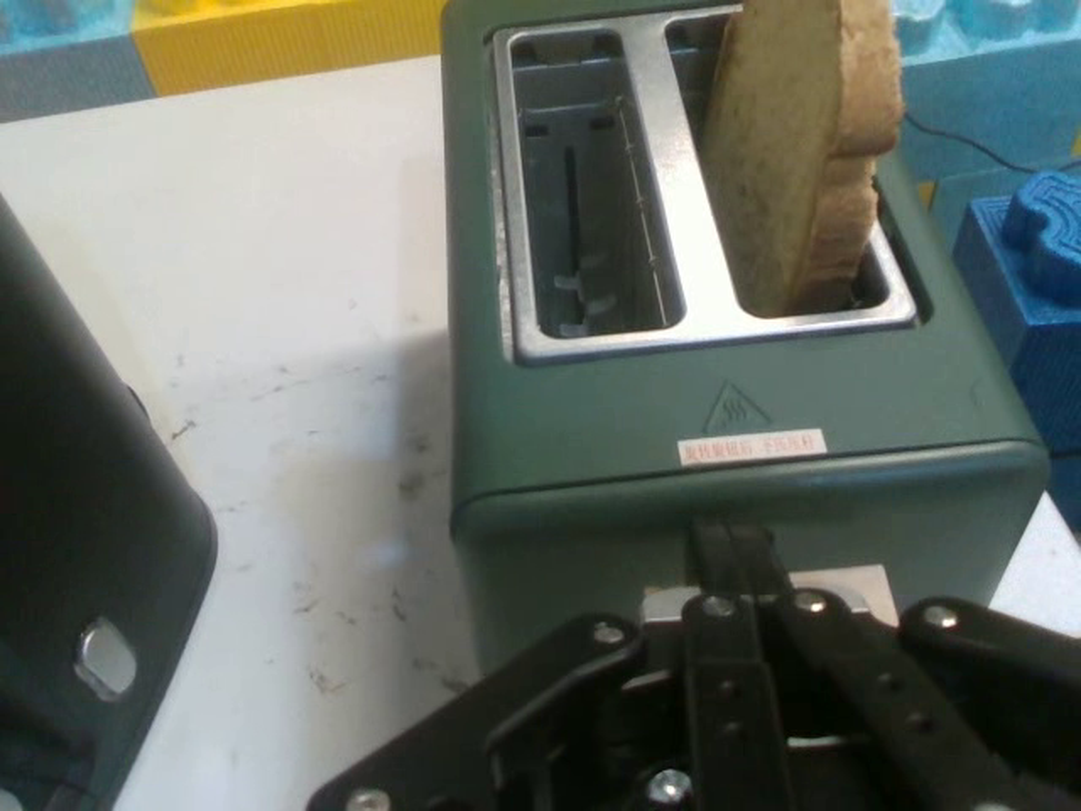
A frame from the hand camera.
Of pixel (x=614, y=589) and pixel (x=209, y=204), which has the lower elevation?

pixel (x=209, y=204)

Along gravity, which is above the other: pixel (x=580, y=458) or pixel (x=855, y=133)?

pixel (x=855, y=133)

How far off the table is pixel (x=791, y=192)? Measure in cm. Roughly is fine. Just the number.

16

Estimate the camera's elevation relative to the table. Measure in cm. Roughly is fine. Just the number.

33

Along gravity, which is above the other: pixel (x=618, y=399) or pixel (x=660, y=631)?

pixel (x=660, y=631)

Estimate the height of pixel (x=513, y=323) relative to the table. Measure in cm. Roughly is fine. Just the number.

16

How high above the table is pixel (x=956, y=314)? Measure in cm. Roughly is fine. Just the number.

16

